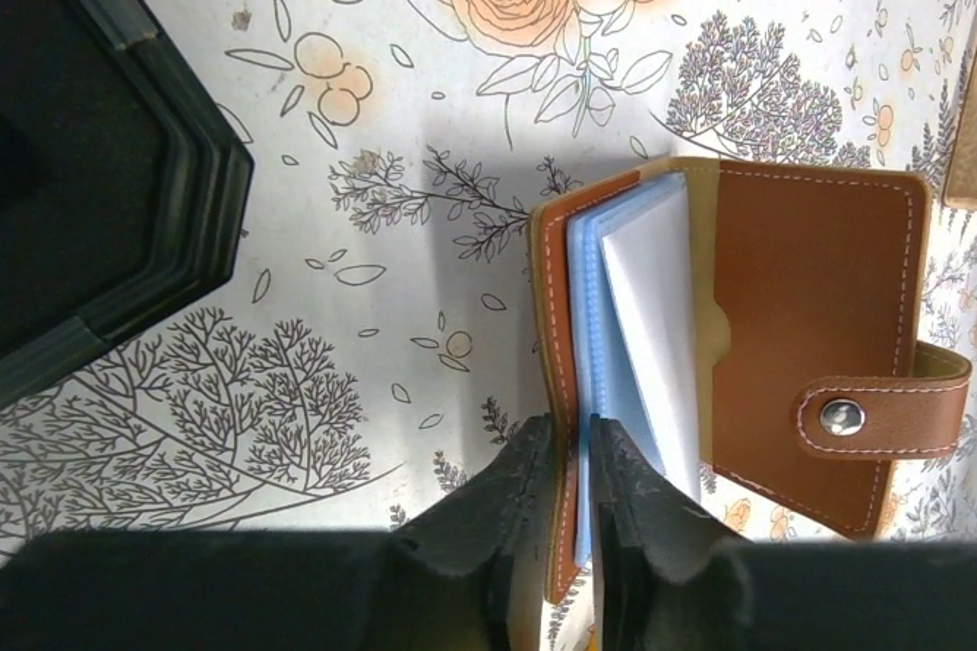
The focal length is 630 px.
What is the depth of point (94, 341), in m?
0.073
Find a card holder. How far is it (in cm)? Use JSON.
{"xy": [831, 398], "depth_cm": 14.1}
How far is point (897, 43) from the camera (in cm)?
24.5
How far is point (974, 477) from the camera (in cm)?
45.3
